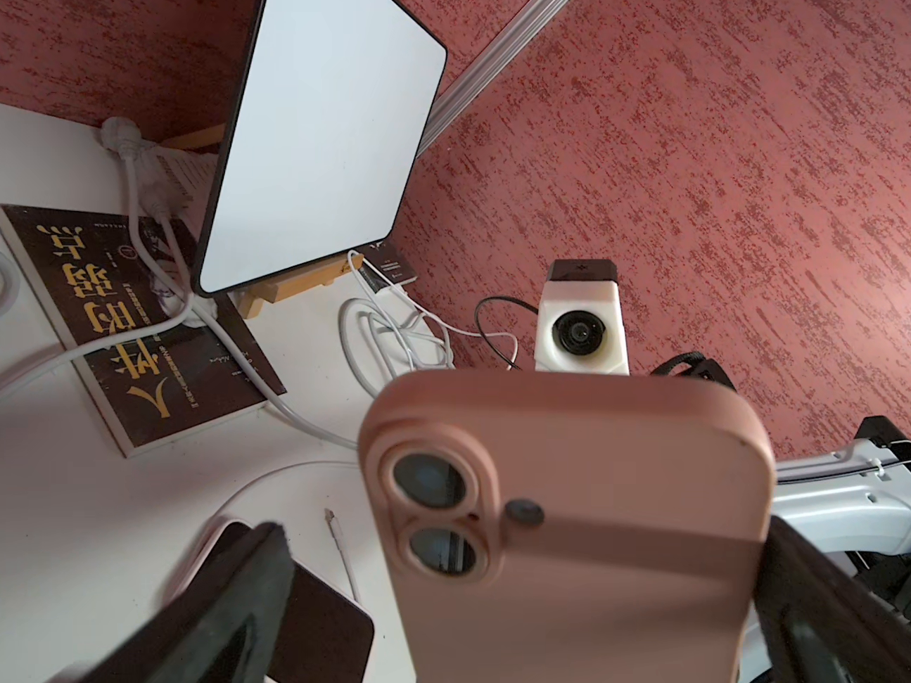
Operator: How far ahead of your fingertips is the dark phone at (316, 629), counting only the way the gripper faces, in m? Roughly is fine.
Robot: 0.14 metres.
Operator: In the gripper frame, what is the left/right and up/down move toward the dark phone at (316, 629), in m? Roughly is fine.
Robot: 0.15 metres to the left, 0.29 metres down.
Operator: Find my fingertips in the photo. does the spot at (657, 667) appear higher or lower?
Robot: Lower.
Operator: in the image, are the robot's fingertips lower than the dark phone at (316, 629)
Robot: No.
